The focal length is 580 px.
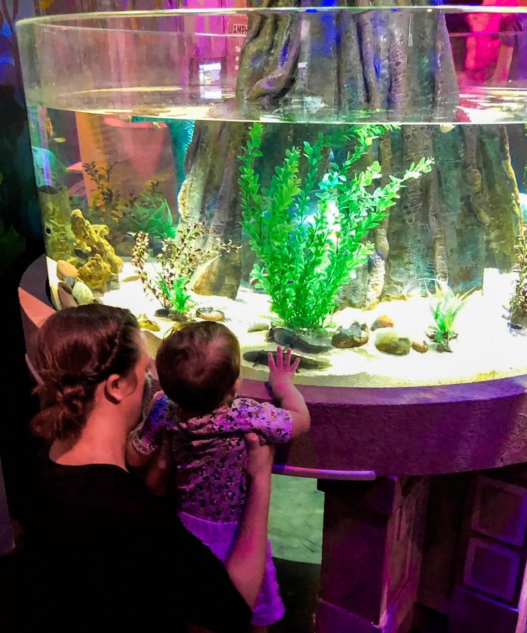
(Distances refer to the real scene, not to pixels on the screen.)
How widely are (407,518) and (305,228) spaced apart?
118cm

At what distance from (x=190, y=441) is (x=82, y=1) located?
2931 mm

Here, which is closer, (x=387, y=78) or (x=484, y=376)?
(x=484, y=376)

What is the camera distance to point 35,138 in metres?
2.57

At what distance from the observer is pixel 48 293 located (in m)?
2.56

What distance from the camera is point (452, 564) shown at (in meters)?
2.44

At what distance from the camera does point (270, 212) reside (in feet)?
6.99

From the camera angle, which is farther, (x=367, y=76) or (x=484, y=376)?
(x=367, y=76)

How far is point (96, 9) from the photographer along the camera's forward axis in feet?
11.4

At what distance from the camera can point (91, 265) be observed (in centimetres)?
262

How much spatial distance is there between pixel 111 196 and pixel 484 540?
2107mm

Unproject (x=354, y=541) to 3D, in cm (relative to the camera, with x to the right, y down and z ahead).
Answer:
(33, 81, 208)

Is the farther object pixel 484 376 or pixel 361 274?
pixel 361 274

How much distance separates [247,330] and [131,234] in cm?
71

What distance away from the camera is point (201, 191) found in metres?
2.65

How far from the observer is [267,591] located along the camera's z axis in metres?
1.80

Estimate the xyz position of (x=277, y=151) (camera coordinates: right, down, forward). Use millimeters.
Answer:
(55, -668, 2324)

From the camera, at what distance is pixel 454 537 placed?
2.39 metres

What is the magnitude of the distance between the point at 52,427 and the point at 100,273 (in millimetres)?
1370

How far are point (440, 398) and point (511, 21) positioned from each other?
1278 millimetres

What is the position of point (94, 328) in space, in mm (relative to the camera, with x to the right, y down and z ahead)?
(-422, 29, 1431)
